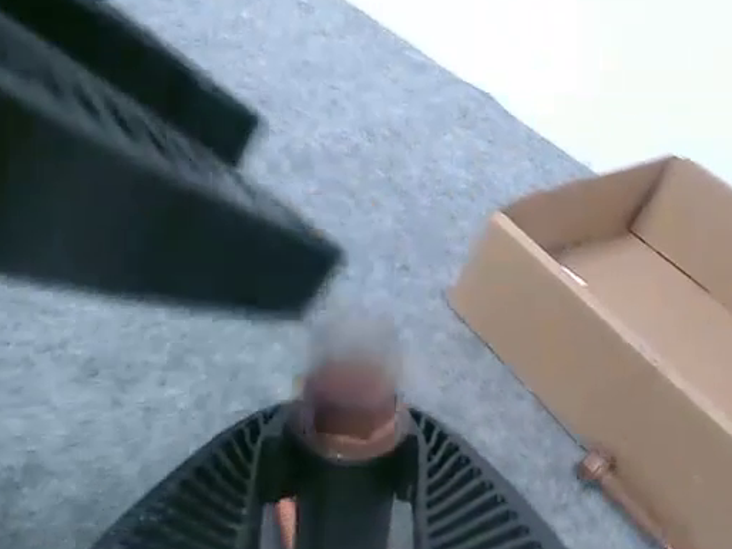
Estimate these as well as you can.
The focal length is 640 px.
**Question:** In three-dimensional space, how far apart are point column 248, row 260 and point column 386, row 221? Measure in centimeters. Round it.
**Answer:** Straight line: 29 centimeters.

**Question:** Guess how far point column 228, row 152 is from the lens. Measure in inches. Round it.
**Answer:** It's roughly 5 inches from the lens.

